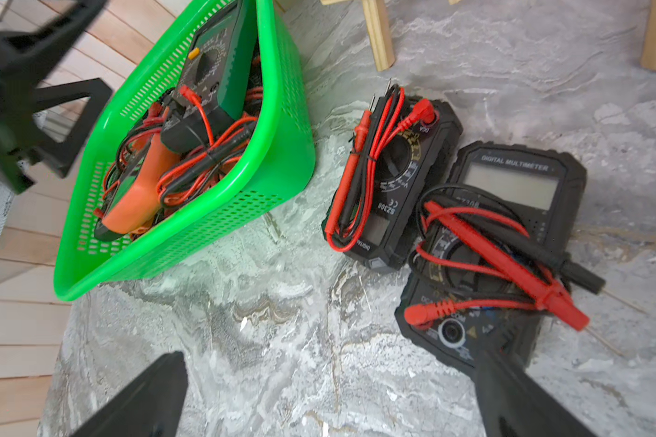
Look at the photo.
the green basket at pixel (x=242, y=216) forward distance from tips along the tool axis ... 8.1 inches
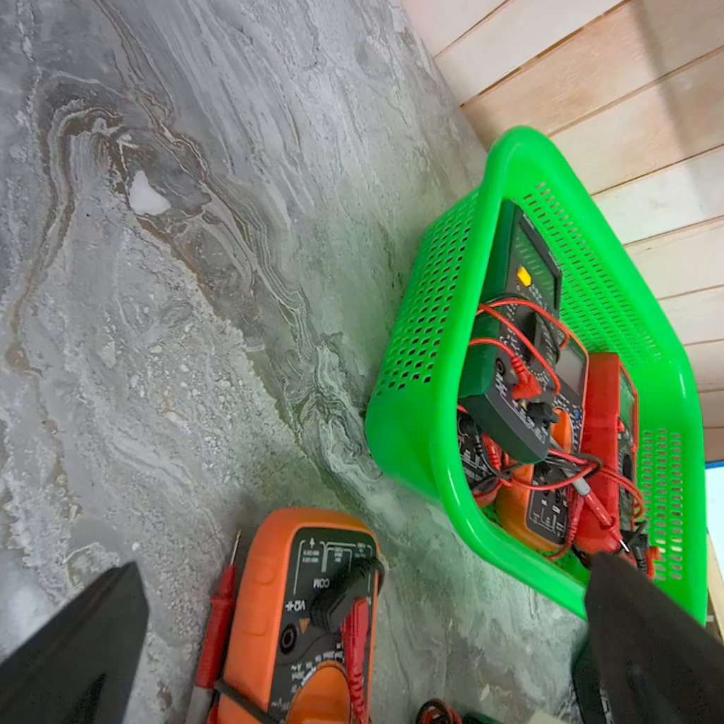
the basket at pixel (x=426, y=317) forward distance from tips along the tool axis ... 7.3 inches
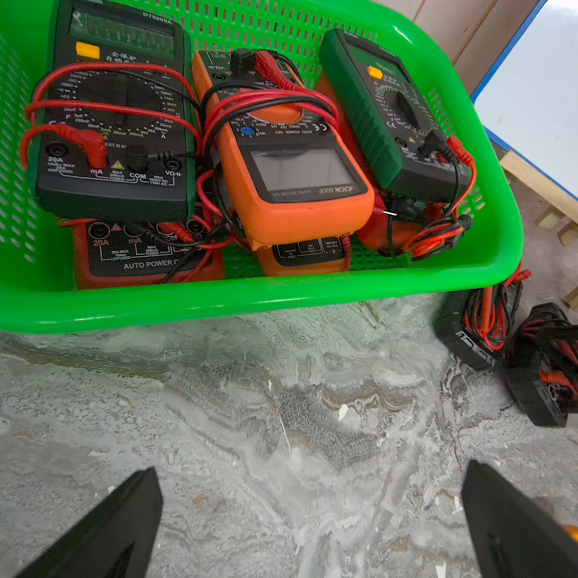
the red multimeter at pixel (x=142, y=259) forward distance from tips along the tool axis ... 5.0 inches
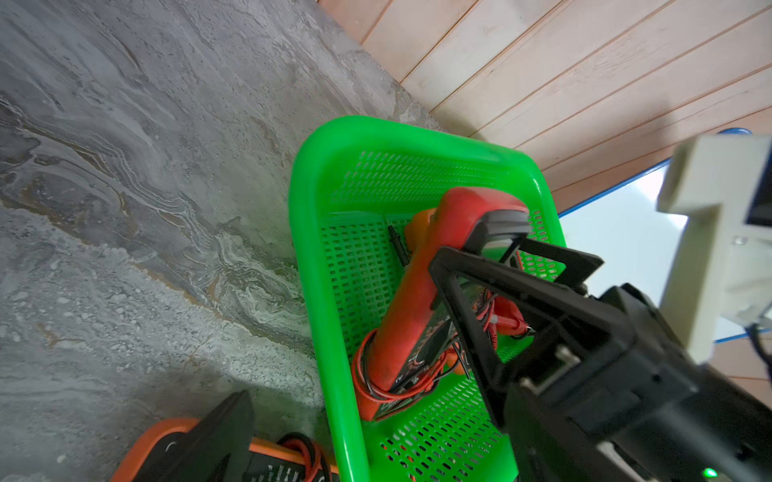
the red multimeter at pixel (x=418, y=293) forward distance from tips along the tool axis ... 2.9 inches
